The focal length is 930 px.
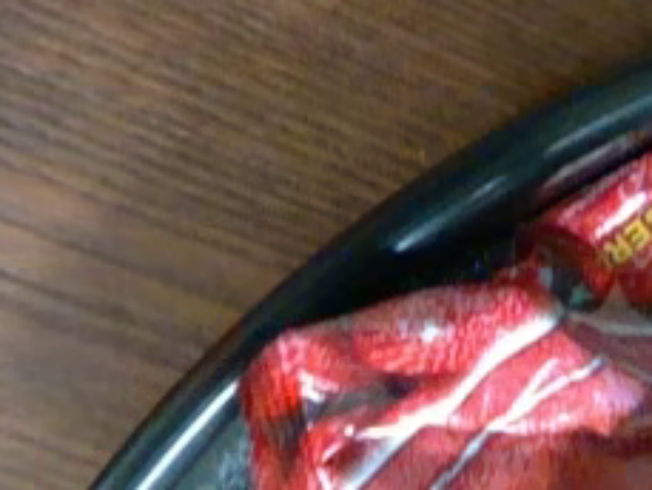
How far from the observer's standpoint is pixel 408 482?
11.8 cm

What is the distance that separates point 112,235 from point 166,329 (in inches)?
0.63

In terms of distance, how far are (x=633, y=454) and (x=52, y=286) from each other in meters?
0.087

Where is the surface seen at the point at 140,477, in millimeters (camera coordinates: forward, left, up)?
(126, 23, -30)

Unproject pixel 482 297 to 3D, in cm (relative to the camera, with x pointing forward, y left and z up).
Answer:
(11.4, -2.0, -0.7)

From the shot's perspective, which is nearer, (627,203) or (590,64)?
(627,203)

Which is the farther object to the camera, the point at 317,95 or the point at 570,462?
the point at 317,95

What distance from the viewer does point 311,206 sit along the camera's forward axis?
14.2 centimetres

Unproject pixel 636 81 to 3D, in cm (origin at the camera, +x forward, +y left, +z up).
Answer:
(11.4, -4.0, 2.1)

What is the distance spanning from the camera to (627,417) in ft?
0.374

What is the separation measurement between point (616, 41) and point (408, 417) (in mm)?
65

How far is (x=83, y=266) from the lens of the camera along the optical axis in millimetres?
145

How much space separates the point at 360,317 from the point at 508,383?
20 millimetres

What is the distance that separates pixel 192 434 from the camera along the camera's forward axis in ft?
0.412

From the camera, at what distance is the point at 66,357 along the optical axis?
0.482ft

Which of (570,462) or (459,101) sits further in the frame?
(459,101)

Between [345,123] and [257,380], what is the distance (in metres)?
0.042

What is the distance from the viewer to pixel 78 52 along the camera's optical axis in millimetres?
140

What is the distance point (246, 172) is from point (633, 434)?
0.067 metres

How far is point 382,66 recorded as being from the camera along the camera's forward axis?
0.138m

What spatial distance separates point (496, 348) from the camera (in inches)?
4.49
